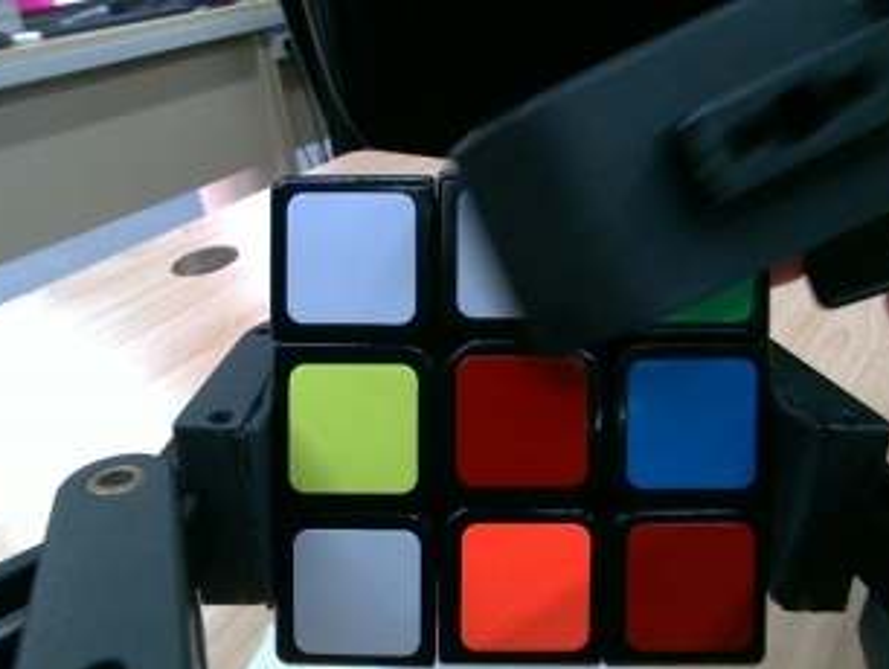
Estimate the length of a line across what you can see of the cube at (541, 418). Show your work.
Physical span ≈ 6.0 cm
Endpoints: (274, 418), (765, 418)
Span in pixels = 765 - 274 = 491 px
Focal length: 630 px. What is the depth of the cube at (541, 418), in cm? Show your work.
Distance from the camera = focal length · physical span / span in pixels = 630 · 6.0 / 491 = 7.7 cm
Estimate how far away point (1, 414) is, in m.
0.32
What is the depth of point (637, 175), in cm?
6.4
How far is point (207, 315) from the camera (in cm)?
38.9
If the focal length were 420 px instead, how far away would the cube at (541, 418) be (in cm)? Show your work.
Distance from the camera = focal length · physical span / span in pixels = 420 · 6.0 / 491 = 5.1 cm
